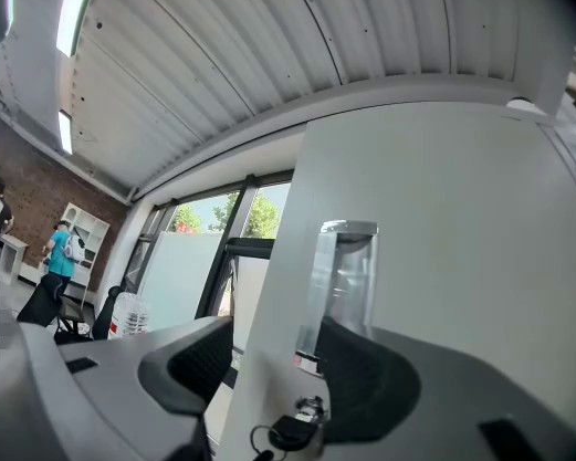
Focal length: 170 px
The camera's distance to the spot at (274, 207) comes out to 4.4 feet.
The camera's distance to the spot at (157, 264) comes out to 6.1 feet.
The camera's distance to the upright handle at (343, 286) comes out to 0.4 feet.
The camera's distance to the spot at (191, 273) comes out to 4.7 feet.
